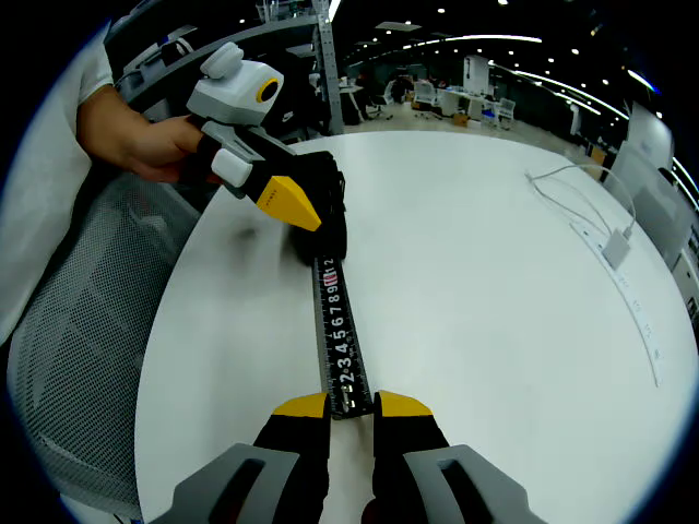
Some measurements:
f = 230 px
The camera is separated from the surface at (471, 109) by 299 cm.
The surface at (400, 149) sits 38 cm from the camera.
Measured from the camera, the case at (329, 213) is 18 cm away.
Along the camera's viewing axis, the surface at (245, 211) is 29 cm out.
